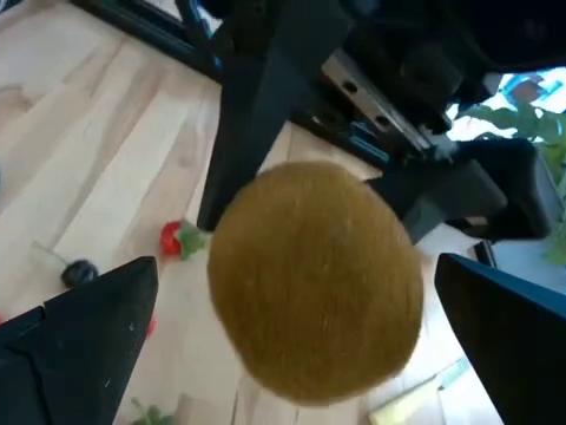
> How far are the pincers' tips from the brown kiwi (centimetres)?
roughly 2.6 centimetres
